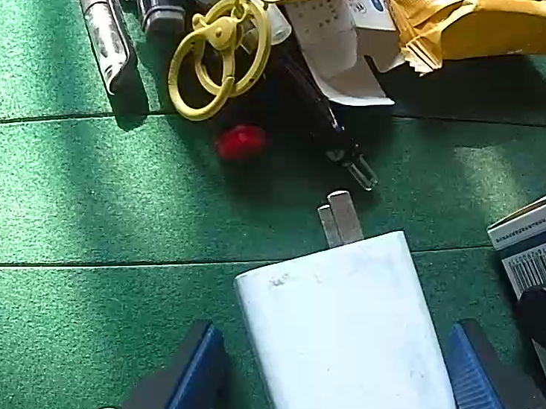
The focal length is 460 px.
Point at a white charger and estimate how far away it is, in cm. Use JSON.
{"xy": [349, 361], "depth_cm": 10.6}
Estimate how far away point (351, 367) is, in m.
0.105
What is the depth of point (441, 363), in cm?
11.1
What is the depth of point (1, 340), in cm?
10.8
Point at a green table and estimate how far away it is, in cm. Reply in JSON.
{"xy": [59, 197], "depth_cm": 12.4}
